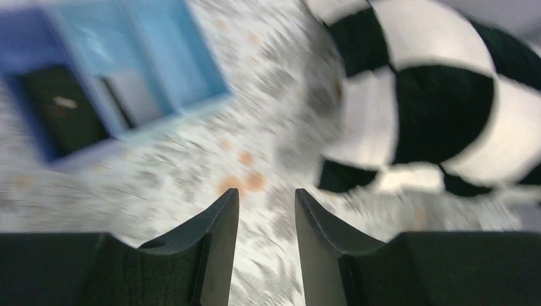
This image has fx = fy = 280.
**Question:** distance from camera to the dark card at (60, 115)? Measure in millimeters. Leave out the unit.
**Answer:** 326

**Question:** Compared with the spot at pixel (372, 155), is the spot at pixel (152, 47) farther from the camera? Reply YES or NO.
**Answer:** YES.

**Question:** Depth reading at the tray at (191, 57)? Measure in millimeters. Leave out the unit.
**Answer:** 410

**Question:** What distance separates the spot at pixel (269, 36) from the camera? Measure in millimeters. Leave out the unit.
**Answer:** 481

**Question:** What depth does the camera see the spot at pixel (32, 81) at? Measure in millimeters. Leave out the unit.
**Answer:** 322

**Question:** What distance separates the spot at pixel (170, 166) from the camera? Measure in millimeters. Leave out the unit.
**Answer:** 383

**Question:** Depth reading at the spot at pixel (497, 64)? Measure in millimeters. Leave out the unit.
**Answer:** 382

